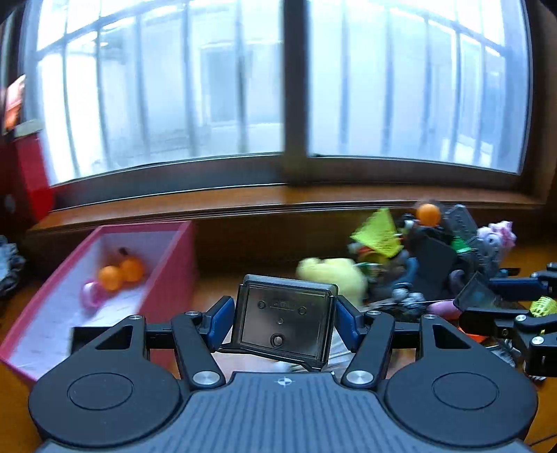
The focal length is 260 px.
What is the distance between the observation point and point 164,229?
1.150ft

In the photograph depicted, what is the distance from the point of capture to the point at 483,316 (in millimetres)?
128

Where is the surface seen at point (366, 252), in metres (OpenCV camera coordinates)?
(0.118, 0.020, 0.361)

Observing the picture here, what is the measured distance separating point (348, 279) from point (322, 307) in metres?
0.160

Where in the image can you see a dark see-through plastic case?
(283, 324)

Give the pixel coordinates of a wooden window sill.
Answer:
(278, 198)

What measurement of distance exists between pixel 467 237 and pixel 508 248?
0.092 m

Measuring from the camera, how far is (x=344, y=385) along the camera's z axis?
5.7cm

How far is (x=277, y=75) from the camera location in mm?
486

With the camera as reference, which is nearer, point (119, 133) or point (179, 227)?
point (179, 227)

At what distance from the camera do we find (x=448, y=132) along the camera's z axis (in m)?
0.583

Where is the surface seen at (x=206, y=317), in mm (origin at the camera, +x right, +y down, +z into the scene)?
(-34, 35, 107)

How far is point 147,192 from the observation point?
47.4cm

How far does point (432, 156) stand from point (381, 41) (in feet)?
1.122

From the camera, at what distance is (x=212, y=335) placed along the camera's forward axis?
99mm

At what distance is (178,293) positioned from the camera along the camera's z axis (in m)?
0.293

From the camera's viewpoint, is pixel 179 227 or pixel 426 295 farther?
pixel 179 227

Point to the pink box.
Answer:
(170,275)

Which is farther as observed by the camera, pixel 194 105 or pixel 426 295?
pixel 194 105

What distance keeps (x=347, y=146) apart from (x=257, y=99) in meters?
0.239
